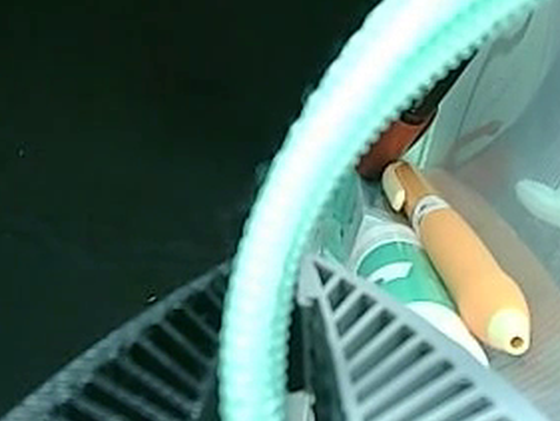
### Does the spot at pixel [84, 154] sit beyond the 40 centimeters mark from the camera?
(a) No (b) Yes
(a)

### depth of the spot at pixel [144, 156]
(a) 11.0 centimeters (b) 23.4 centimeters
(b)

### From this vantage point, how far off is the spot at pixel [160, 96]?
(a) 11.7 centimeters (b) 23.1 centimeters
(b)

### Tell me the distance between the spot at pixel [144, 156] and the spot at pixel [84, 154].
1.5 centimeters

